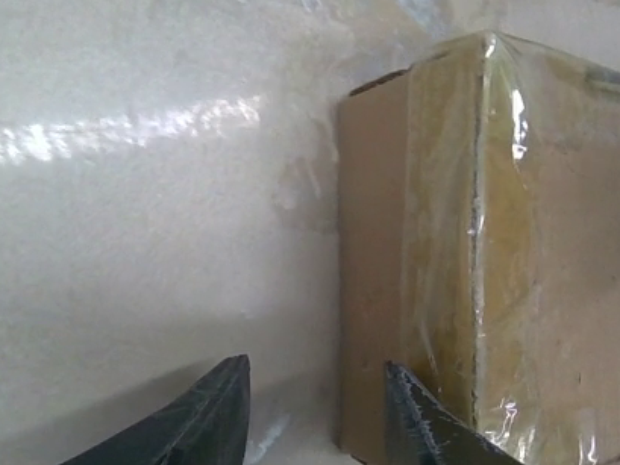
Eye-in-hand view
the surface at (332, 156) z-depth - 0.184 m
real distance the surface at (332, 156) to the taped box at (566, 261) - 0.075 m
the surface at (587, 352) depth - 0.150 m
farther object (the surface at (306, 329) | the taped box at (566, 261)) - the surface at (306, 329)
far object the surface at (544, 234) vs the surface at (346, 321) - the surface at (346, 321)
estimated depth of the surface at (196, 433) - 0.094 m
